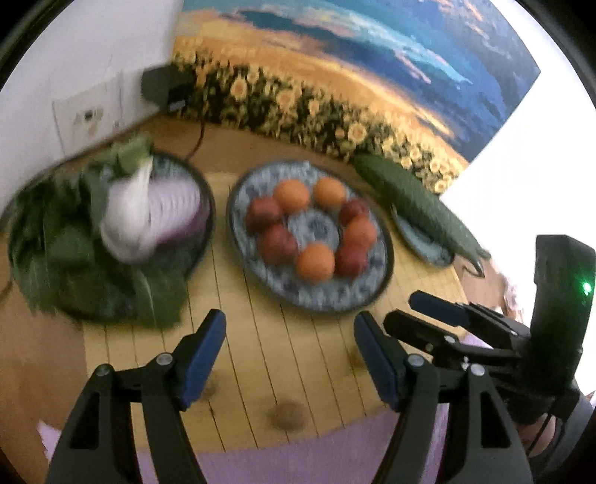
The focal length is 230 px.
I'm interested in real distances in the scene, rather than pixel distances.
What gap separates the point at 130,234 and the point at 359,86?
0.298 meters

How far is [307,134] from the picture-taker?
295mm

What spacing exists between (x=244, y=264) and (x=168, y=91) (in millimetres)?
213

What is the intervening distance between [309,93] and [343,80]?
4.9 cm

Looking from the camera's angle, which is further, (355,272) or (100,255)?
(355,272)

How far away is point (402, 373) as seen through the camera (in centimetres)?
6.4

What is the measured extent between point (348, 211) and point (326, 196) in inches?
1.10

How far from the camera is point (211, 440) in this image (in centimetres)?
11.3

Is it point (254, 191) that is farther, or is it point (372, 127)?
point (372, 127)

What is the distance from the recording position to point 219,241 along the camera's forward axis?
0.192 metres

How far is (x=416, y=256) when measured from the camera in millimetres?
276

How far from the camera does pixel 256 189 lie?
221 millimetres

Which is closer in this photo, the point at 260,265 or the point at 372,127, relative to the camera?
the point at 260,265

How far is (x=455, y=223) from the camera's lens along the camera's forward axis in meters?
0.276

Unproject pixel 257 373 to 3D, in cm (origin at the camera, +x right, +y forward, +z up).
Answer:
(-2.3, 15.0, -8.8)

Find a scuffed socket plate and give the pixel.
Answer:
(88, 117)

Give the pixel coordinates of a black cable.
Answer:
(202, 129)

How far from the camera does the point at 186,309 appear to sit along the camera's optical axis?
15.5 centimetres

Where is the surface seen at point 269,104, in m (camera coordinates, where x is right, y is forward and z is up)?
(-0.025, 0.256, 0.200)
